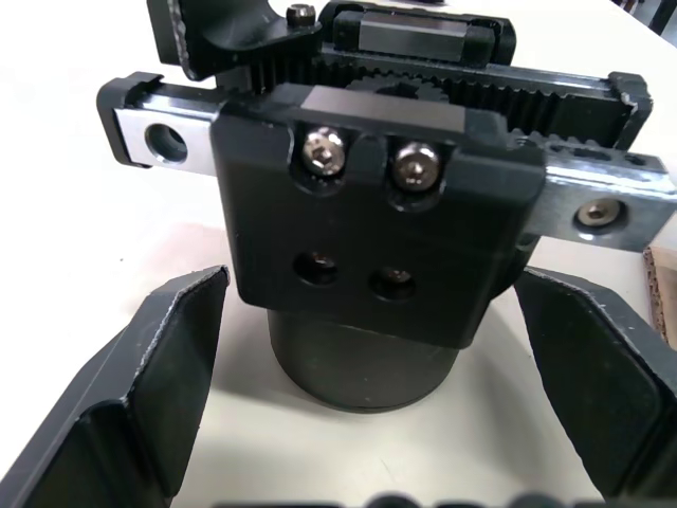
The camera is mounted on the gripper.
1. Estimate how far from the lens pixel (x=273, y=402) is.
It's roughly 9.1 cm from the lens.
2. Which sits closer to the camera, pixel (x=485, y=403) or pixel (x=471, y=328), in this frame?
I'd say pixel (x=471, y=328).
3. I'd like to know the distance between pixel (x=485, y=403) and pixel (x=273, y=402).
I get 4.7 cm.
